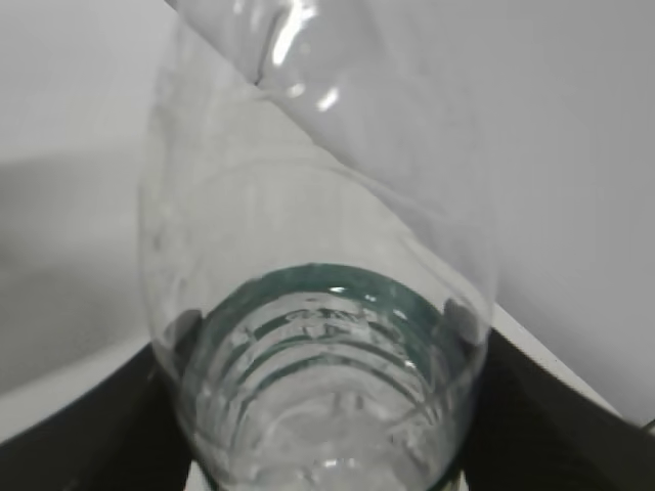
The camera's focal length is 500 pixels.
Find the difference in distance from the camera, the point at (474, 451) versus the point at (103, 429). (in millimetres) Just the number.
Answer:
27
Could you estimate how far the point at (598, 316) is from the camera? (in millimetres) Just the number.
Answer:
322
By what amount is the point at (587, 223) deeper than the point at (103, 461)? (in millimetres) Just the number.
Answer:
241
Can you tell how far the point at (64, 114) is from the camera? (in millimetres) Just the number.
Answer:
354
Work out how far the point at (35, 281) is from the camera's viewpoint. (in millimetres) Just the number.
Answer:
258
